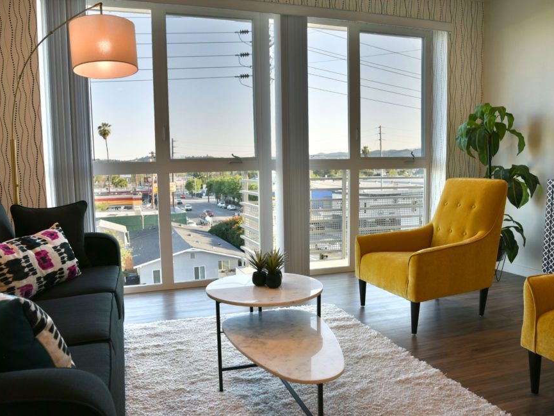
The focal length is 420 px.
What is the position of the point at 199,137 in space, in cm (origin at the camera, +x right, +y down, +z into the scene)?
(-72, -65, 392)

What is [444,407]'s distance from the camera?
6.34 feet

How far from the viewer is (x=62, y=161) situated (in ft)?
11.2

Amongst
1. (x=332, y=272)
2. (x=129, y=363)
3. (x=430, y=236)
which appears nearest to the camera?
(x=129, y=363)

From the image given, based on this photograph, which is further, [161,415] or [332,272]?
[332,272]

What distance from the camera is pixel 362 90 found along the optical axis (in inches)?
175

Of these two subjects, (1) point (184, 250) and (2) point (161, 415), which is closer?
(2) point (161, 415)

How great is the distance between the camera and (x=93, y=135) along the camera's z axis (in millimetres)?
3644

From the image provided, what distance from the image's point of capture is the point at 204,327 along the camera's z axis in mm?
2897

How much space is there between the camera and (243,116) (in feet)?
13.3

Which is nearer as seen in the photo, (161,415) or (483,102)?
(161,415)

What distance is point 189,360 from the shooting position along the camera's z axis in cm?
241

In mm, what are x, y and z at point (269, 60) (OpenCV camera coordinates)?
(-69, -1407, 4046)

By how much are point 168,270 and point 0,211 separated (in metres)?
1.68

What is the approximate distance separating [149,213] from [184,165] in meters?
0.55

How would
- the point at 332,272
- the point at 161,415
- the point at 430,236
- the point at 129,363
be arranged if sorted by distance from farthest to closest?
the point at 332,272
the point at 430,236
the point at 129,363
the point at 161,415

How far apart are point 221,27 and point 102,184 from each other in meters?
1.79

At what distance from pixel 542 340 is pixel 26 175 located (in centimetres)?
357

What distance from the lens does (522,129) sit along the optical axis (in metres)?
4.30

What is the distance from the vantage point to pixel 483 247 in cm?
297

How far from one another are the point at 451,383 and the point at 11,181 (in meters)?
3.37

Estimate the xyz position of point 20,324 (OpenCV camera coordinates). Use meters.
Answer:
(-0.63, 0.28, 1.03)

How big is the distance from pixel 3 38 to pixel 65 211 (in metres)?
1.62
